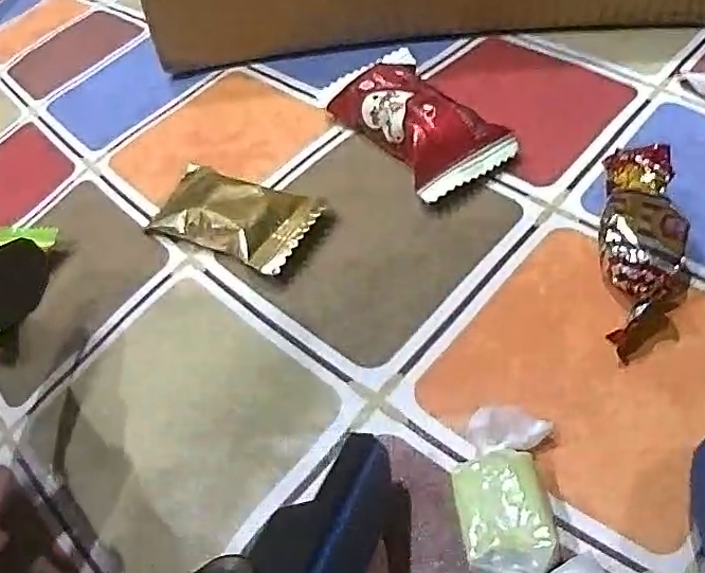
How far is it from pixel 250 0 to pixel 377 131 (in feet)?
0.28

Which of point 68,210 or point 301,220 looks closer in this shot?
point 301,220

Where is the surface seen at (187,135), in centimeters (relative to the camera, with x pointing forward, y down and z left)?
(23.2, -5.4, 6.3)

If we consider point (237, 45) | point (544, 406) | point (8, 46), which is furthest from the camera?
point (8, 46)

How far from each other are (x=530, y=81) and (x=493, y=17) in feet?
0.12

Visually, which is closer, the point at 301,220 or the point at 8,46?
the point at 301,220

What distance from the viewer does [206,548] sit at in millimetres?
132

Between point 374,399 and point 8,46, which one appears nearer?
point 374,399

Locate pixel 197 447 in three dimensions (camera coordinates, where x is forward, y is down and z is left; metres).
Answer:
(0.148, 0.037, 0.038)

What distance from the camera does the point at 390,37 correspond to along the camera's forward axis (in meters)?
0.24

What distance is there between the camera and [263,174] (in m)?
0.21

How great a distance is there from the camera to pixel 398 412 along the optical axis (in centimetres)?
14.4

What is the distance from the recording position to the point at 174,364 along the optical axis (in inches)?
6.51

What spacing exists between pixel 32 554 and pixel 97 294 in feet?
0.26

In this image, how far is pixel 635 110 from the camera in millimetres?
199

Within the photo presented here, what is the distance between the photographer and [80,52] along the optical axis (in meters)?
0.31

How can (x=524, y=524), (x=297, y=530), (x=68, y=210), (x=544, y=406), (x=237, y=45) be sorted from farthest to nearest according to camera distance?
(x=237, y=45) > (x=68, y=210) > (x=544, y=406) > (x=524, y=524) > (x=297, y=530)

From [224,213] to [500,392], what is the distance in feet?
0.30

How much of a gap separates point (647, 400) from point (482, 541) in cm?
5.1

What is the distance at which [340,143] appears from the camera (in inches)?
8.32

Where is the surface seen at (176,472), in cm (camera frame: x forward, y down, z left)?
(14.5, 4.2, 4.3)

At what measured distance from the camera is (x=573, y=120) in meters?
0.20

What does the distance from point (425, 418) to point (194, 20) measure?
0.18 metres
